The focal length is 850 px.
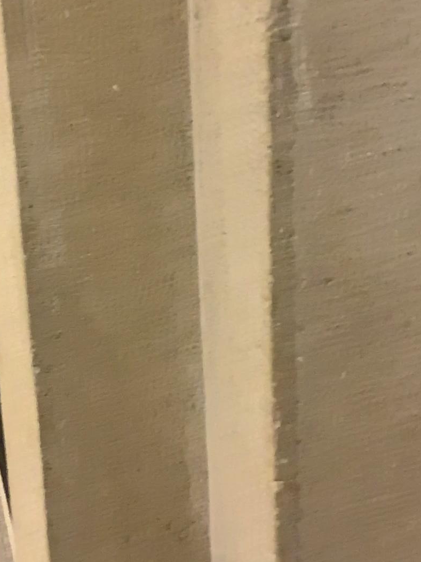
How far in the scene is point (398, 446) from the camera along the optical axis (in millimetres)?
818

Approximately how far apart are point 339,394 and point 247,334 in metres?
0.10

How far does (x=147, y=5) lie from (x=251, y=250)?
26 centimetres

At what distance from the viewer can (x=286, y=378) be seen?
759 millimetres

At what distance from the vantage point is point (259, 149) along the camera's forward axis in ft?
2.35

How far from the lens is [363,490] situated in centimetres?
82

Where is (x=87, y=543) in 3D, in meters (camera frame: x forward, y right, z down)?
(0.94, -0.14, 0.28)

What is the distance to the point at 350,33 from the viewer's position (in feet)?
2.27

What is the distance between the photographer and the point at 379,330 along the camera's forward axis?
2.54ft

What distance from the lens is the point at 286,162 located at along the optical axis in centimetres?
70

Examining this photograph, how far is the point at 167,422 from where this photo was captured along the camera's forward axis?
933mm

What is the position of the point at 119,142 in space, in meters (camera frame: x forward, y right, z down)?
(0.83, -0.09, -0.14)

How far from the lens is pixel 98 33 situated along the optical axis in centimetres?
79

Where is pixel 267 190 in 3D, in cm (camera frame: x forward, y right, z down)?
(71, 5, -8)

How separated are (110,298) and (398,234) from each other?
30 cm
